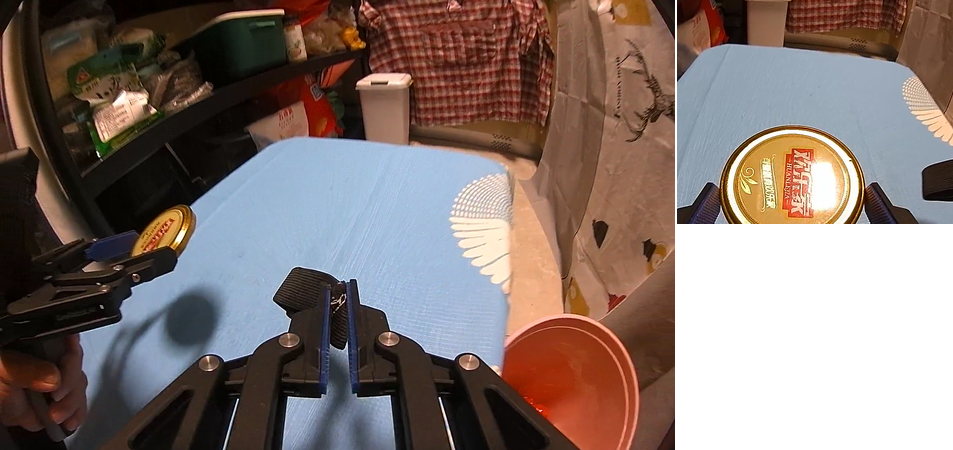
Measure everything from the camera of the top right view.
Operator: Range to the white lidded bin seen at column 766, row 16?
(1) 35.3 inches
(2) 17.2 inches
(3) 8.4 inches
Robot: (1) 35.3 inches
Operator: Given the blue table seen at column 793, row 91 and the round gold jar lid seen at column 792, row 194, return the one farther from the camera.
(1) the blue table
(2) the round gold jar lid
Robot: (1) the blue table
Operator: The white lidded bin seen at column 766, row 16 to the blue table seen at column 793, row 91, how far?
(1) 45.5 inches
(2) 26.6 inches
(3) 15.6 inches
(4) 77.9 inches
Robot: (2) 26.6 inches
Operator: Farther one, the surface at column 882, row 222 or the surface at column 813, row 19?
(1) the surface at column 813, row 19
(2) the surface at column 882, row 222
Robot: (1) the surface at column 813, row 19
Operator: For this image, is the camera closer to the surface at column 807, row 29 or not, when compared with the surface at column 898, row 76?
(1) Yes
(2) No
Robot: (2) No
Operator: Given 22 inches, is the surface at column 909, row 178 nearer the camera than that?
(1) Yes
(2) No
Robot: (1) Yes
